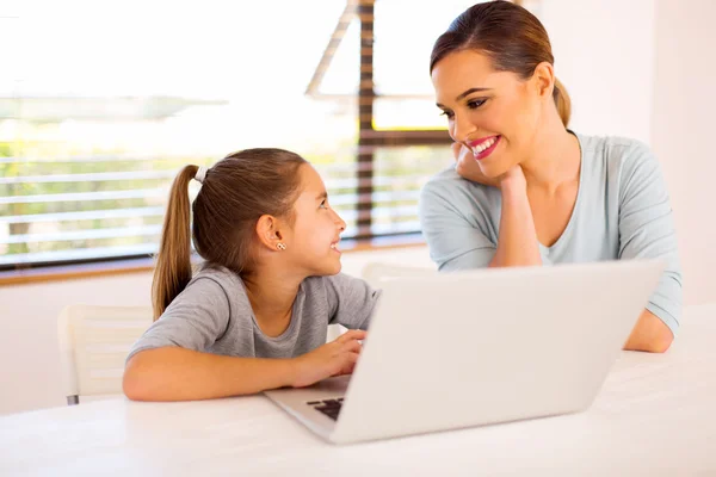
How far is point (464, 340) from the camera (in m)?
1.383
